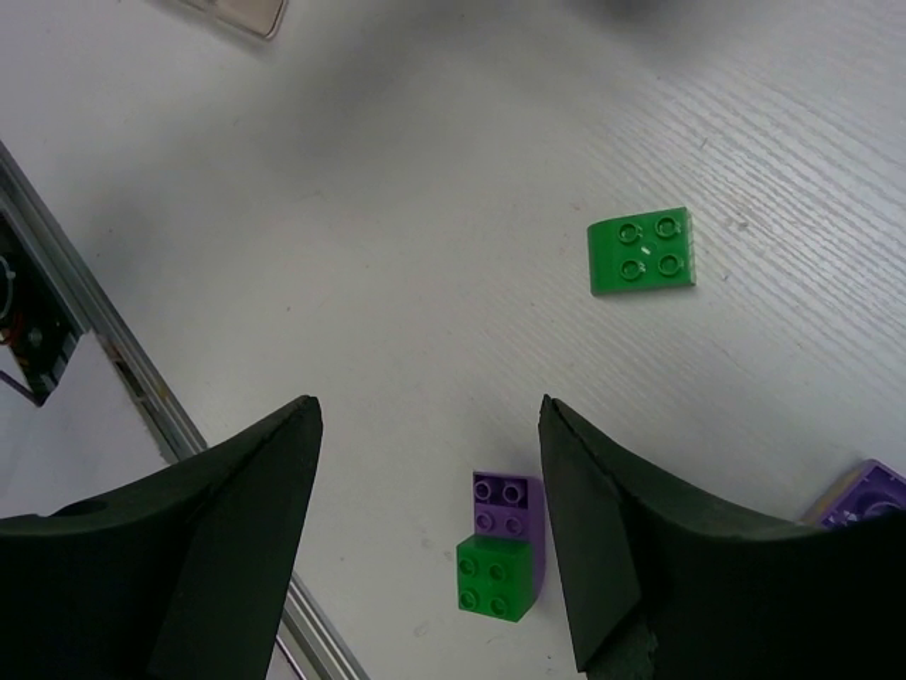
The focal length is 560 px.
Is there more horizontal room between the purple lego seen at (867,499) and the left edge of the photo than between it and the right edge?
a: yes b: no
a
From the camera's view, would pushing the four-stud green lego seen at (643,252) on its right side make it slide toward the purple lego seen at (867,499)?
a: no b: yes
a
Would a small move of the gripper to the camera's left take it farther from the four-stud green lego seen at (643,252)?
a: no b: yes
b
